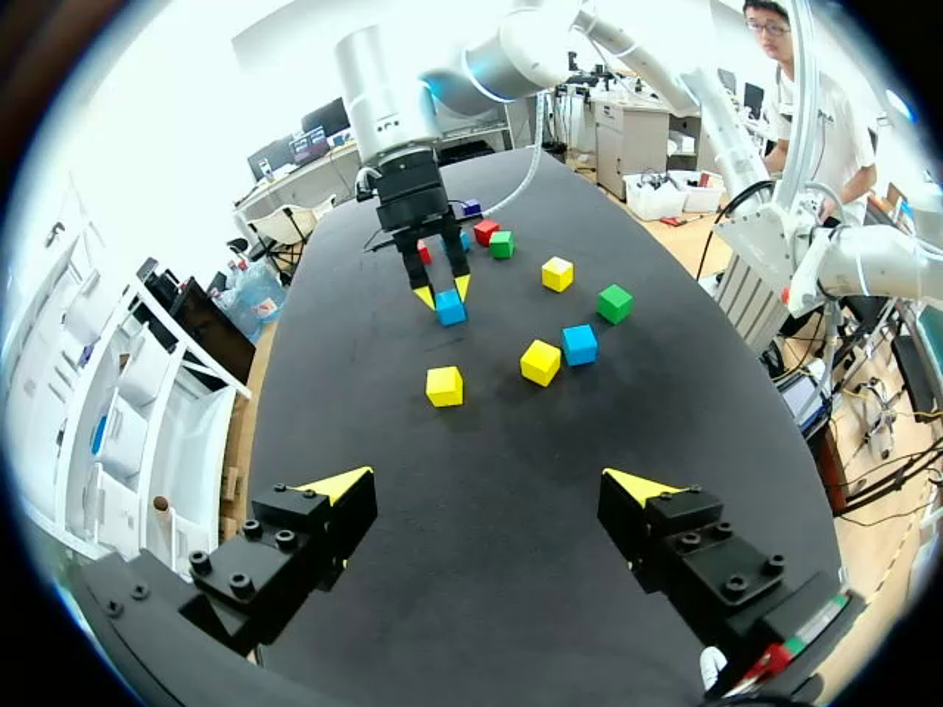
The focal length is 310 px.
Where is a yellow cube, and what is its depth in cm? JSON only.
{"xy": [541, 360], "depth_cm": 30.4}
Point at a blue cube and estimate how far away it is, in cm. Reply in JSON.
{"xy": [581, 346], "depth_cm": 30.5}
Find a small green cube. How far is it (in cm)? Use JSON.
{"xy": [503, 239], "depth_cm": 43.8}
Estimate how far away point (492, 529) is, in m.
0.24
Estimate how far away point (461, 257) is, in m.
0.36
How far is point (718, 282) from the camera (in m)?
0.89
